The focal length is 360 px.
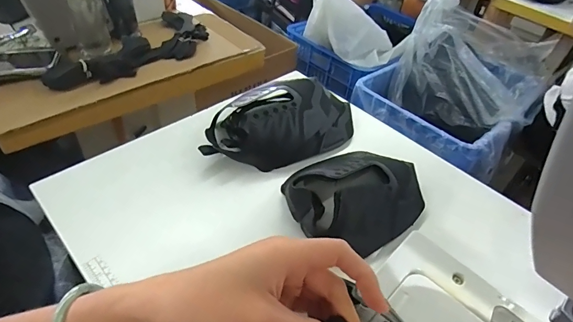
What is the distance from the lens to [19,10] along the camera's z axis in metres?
0.873

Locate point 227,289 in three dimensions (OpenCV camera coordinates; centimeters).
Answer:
(-3.4, 7.3, 20.8)

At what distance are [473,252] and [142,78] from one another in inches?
24.74

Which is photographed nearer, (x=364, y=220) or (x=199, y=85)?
(x=364, y=220)

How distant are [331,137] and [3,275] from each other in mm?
562

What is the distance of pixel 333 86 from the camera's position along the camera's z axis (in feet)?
4.323

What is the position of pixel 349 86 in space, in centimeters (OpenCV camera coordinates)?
(21.4, -25.5, 124.3)

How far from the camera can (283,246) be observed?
0.217 m

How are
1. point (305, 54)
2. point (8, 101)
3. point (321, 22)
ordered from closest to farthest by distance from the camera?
1. point (8, 101)
2. point (321, 22)
3. point (305, 54)

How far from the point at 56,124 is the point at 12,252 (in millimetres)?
215

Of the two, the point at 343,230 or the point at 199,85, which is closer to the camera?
the point at 343,230

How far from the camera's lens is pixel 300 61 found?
1.382 m

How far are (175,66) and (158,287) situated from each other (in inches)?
23.59

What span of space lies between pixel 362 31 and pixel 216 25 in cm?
53.9

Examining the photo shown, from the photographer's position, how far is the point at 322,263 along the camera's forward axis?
22.6cm

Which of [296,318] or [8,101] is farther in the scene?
[8,101]

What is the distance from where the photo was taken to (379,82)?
48.13 inches

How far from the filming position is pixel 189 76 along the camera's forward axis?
73.5 cm

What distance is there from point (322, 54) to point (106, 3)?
2.445 feet

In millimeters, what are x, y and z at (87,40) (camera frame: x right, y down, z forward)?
(-398, -242, 709)

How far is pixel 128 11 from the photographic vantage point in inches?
30.28

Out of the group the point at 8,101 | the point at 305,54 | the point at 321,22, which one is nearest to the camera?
the point at 8,101

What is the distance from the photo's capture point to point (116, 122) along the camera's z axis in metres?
0.779
